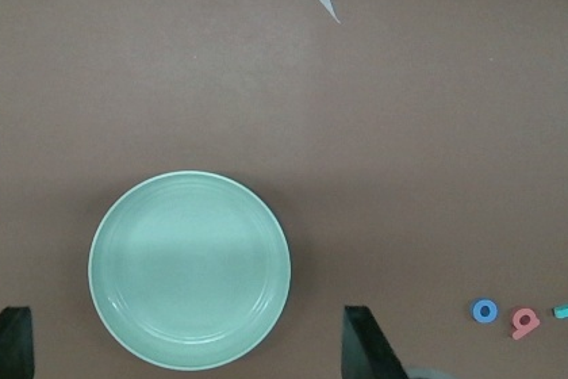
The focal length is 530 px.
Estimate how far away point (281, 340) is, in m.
0.541
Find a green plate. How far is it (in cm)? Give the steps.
Location: (188, 261)
Opposite edges: (89, 271), (290, 271)
Apparent span = 290 - 89 = 201 px
Physical span: about 19.9 cm
Distance from the camera = focal length * physical span / apparent span = 530 * 19.9 / 201 = 52.5 cm
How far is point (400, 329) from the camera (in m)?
0.541
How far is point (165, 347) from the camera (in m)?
0.528
